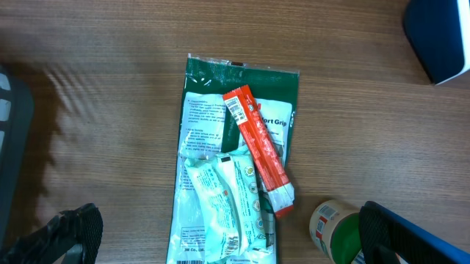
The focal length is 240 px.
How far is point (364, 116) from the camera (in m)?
0.312
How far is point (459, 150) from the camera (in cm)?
32.0
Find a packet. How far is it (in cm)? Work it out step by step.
Location: (221, 174)
Opposite edges: (201, 209), (257, 197)
Size in pixels = √((257 - 201)² + (209 - 197)²) = 57 px
Real size ≈ 6.2 cm
Distance = focal length · real size / size in pixels = 240 · 6.2 / 57 = 26.1 cm
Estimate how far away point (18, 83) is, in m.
0.261
